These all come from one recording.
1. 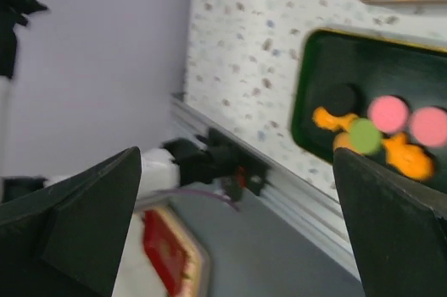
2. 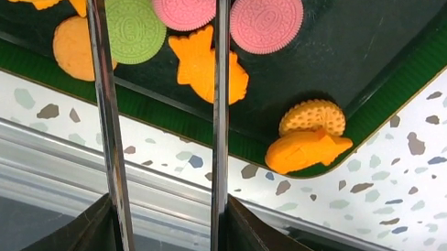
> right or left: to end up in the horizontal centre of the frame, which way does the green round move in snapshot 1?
left
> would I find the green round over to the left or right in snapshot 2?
left
